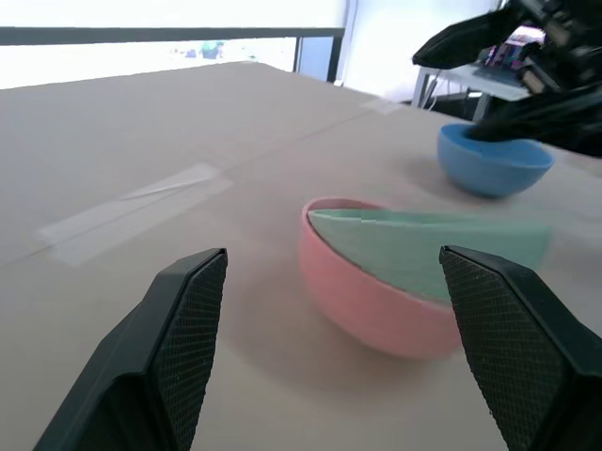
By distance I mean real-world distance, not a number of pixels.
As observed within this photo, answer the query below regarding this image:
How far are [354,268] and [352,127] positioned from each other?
466 mm

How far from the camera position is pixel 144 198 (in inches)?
13.99

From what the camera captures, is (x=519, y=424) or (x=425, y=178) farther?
(x=425, y=178)

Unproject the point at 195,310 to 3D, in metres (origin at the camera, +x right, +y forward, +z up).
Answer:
(-0.022, 0.076, -0.017)

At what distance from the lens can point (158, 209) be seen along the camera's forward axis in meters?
0.343

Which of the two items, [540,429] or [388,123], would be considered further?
[388,123]

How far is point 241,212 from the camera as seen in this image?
1.164 feet

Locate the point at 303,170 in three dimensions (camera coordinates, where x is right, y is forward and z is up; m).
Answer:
(0.003, 0.449, 0.069)

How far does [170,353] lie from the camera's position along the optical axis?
0.064m

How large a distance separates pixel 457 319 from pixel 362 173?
0.380m

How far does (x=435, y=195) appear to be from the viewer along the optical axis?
0.427 metres

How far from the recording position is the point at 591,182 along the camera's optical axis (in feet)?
1.660

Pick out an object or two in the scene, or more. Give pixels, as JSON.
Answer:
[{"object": "blue bowl", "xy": [494, 160]}, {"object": "pink bowl", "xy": [362, 296]}]

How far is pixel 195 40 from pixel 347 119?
564 millimetres

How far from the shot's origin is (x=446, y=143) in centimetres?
42.4

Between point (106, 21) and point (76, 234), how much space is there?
0.730 meters

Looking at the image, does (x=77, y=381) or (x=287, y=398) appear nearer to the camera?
(x=77, y=381)

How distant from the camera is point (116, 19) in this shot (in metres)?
0.818
